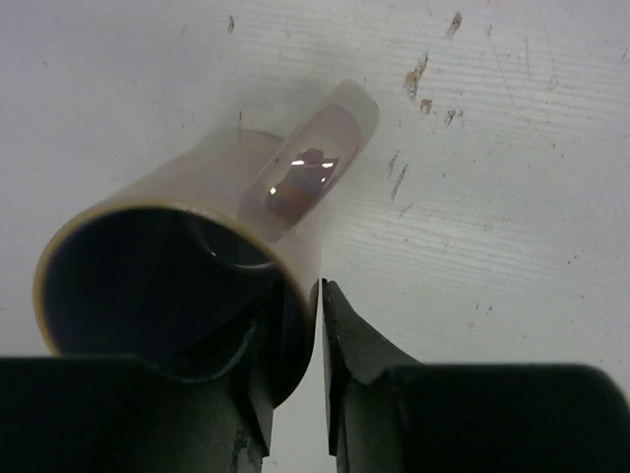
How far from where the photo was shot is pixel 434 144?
0.670 ft

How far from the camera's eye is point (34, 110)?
22.0 centimetres

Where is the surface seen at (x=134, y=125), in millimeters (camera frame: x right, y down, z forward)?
(-107, -65, 217)

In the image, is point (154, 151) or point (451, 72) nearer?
point (451, 72)

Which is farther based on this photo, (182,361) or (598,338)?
(598,338)

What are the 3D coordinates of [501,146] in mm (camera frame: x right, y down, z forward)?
(95, -49, 201)

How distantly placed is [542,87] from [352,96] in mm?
94

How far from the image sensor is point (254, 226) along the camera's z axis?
116 mm

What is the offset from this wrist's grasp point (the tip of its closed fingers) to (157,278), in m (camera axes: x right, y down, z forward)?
(-0.067, -0.007, 0.028)

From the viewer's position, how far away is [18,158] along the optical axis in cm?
23.3

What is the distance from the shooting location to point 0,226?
25.4cm

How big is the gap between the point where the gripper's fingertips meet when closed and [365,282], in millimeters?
100

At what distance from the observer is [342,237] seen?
0.231 meters

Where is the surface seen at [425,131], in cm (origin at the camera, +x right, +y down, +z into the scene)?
(5.5, -5.7, 20.2)

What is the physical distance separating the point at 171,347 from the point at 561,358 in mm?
240

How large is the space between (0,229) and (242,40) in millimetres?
208

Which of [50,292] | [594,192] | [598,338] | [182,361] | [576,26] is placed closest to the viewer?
[182,361]

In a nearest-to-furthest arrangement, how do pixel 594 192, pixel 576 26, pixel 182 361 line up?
pixel 182 361 < pixel 576 26 < pixel 594 192

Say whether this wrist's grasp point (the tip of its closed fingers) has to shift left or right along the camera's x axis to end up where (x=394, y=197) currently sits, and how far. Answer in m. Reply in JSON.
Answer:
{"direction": "right", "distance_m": 0.050}

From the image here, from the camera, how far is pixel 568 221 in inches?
8.38

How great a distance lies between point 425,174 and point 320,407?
188 mm

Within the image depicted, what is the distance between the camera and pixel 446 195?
0.214 metres

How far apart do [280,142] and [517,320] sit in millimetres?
182

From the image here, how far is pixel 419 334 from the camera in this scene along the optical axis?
252 millimetres

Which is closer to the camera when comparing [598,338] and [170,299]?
[170,299]

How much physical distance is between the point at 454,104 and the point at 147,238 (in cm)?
16.5

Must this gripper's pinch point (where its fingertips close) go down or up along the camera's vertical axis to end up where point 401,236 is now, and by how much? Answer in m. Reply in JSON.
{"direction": "up", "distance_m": 0.026}
